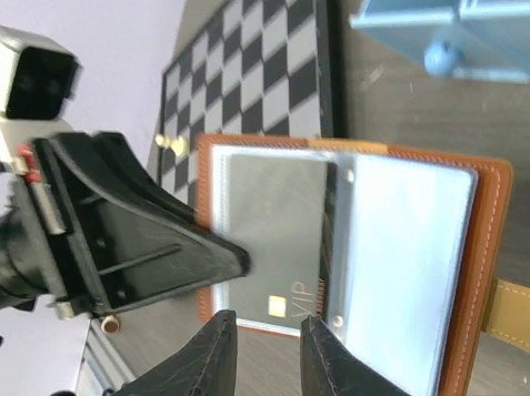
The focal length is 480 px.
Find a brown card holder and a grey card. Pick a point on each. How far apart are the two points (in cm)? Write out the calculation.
Brown card holder: pixel (501, 310), depth ≈ 17.6 cm
Grey card: pixel (276, 199), depth ≈ 22.9 cm
Gap across the image ≈ 9.6 cm
Depth gap = 22.9 − 17.6 = 5.3 cm
Total distance = √(gap across the image² + depth gap²) = √(9.6² + 5.3²) = 11.0 cm
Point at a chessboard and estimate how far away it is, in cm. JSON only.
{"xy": [252, 74], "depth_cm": 45.2}
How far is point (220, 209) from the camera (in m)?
0.240
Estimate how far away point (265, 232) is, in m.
0.236
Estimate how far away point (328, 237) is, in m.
0.226
